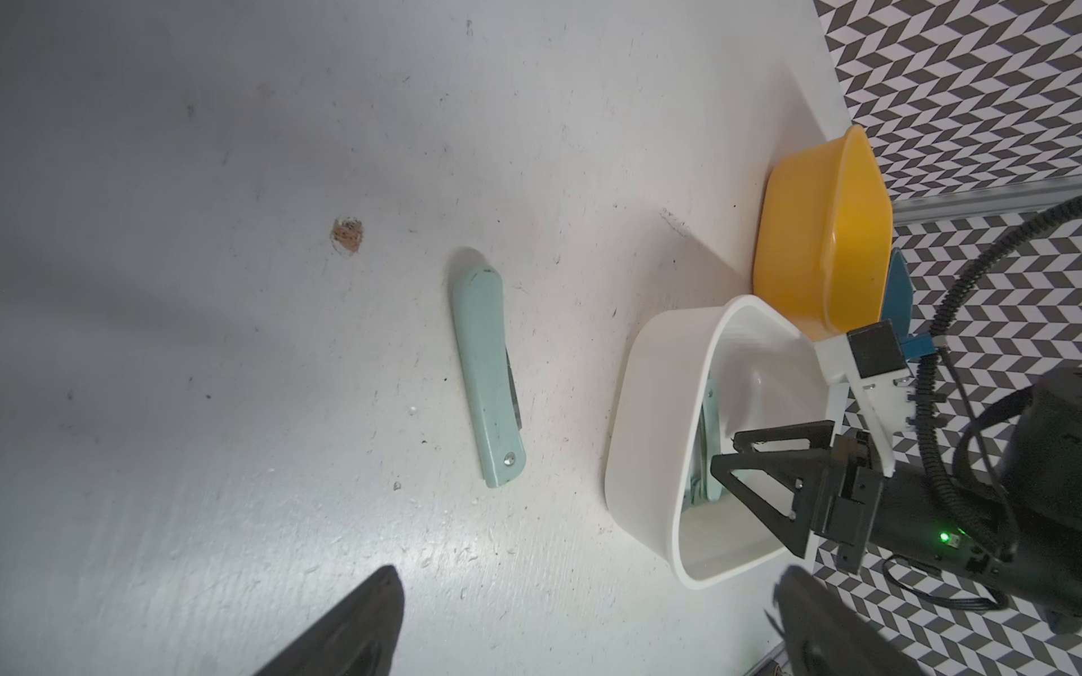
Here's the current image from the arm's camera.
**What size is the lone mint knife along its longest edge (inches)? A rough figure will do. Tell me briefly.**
Estimated 4 in.

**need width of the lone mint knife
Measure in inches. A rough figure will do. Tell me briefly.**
The lone mint knife: about 1 in.

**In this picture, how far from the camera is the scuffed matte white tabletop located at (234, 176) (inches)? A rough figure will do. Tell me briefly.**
5 in, roughly.

